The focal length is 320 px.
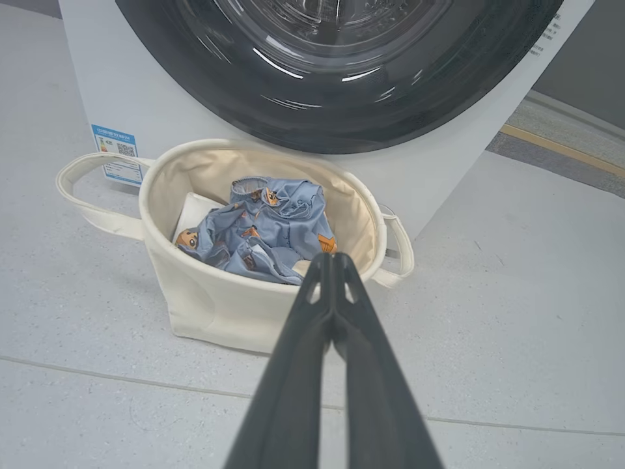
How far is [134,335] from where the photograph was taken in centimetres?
47.9

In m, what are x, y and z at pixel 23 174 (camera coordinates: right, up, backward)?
(-0.536, 0.111, -0.616)

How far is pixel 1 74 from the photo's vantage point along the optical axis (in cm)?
79.0

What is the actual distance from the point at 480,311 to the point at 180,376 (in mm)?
584

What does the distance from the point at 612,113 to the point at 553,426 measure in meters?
1.528

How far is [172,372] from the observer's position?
1.507ft

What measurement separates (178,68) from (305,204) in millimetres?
233

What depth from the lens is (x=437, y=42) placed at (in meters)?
0.369

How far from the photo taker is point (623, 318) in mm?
761

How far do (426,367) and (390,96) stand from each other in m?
0.455

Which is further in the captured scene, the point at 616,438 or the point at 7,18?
the point at 7,18

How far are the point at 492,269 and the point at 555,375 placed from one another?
0.260 m

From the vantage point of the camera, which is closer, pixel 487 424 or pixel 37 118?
pixel 487 424

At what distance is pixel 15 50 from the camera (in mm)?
866

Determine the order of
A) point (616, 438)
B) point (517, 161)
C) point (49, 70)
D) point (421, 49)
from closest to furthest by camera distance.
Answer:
point (421, 49), point (616, 438), point (49, 70), point (517, 161)

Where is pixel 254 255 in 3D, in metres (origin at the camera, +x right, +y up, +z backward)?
(-0.061, -0.022, -0.347)

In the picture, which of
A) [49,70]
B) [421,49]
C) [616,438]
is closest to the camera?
[421,49]

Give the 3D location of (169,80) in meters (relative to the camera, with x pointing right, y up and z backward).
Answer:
(-0.197, 0.214, -0.450)

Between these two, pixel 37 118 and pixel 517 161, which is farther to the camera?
pixel 517 161

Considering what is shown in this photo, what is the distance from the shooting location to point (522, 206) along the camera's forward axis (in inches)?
38.55

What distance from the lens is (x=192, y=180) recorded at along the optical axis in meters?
0.495

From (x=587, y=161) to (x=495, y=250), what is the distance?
0.776 metres

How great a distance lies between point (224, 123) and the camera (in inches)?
19.19
